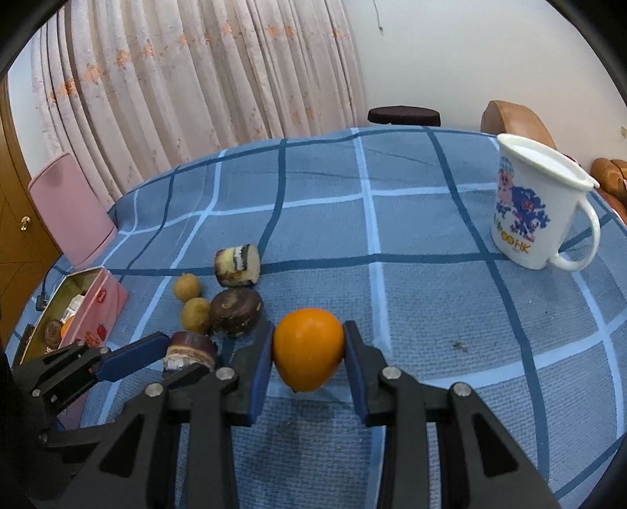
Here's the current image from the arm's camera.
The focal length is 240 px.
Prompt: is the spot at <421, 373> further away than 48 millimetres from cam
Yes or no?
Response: Yes

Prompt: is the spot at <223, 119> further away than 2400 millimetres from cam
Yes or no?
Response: No

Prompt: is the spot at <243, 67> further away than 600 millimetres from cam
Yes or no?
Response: Yes

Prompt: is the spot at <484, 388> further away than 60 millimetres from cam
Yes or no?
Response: Yes

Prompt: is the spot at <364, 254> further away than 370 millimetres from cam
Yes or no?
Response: No

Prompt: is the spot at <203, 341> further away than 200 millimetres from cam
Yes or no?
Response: No

